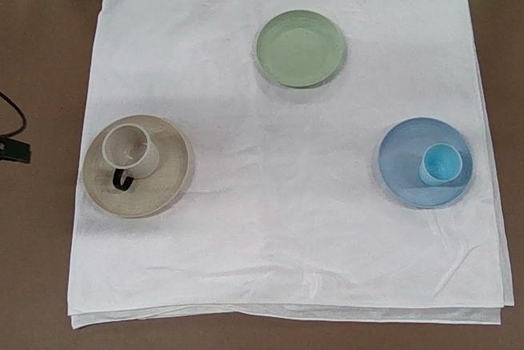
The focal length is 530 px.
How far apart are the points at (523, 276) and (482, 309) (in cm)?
11.0
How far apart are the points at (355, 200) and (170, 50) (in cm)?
54.8
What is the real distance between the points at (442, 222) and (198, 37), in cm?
68.2
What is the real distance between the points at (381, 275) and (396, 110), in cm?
36.1
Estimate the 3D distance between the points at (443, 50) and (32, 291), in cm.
100.9
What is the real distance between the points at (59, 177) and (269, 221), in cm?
46.3
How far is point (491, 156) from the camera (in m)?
1.118
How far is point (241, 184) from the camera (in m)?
1.101
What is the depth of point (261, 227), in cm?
106.5
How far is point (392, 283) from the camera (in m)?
1.026
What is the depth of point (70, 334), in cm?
101.0
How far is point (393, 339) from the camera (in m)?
0.997
